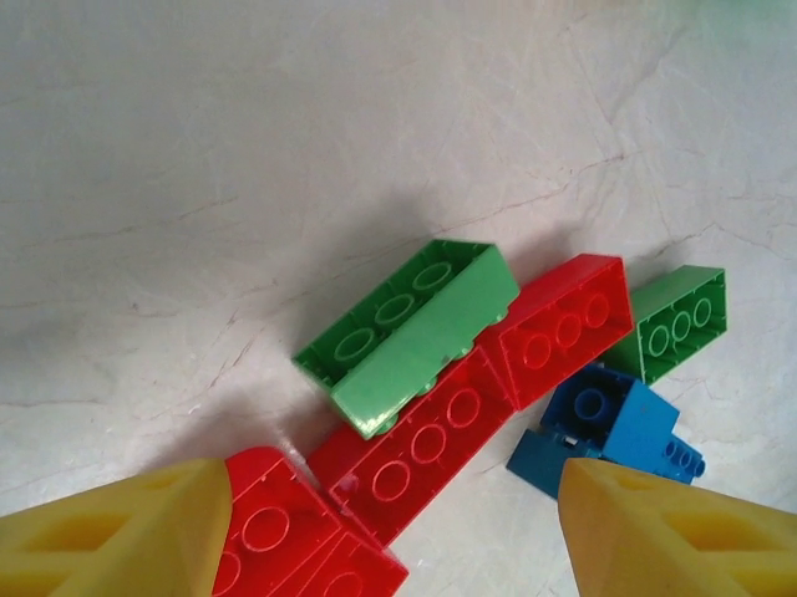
To land on the long red brick near [430, 442], should the green brick near [411, 321] move up or down on screen?
Answer:
down
Must the gripper travel right to line up horizontally with the long red brick near [430, 442], which stays where it is? (Y/N)
Answer:
Y.
fingertips short of the long red brick near [430, 442] after moving the gripper 2 cm forward? (Y/N)
Answer:
Y.
